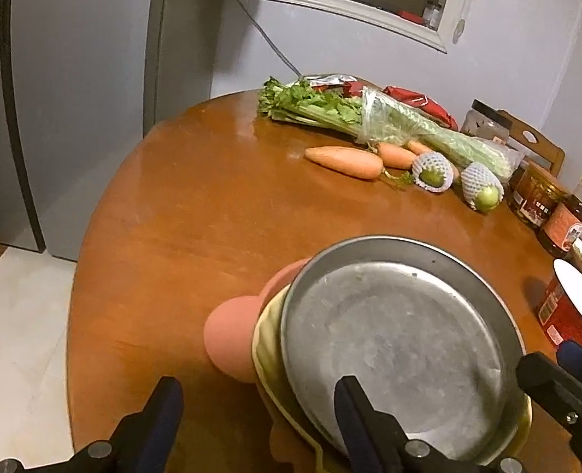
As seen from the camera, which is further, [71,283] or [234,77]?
[234,77]

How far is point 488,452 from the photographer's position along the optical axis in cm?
10.9

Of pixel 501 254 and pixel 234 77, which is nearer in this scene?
pixel 501 254

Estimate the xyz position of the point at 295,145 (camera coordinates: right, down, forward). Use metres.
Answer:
(0.007, -0.118, 0.424)

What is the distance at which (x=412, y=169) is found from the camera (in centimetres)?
43.7

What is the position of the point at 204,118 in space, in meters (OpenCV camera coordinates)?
(-0.116, -0.168, 0.439)

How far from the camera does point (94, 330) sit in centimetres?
15.6

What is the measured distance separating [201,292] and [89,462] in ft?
0.468

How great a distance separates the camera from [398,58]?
4.047ft

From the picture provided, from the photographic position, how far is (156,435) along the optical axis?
0.249 feet

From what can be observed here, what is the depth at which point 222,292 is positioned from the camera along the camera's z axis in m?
0.202

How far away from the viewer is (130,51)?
649 millimetres

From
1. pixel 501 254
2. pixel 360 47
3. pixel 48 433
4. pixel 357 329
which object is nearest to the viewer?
pixel 357 329

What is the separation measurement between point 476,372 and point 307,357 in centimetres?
9.5

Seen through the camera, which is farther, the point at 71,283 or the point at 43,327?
the point at 71,283

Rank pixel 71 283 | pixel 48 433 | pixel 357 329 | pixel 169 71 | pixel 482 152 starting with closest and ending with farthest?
pixel 357 329
pixel 482 152
pixel 48 433
pixel 169 71
pixel 71 283

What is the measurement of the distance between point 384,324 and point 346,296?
25mm

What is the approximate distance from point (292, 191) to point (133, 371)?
0.225m

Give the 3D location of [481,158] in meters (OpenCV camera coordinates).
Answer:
(0.292, -0.131, 0.449)

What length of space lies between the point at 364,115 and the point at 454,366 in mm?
372

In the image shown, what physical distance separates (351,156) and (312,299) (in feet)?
0.809

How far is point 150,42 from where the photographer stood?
0.657 metres

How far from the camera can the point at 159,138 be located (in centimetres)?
36.3
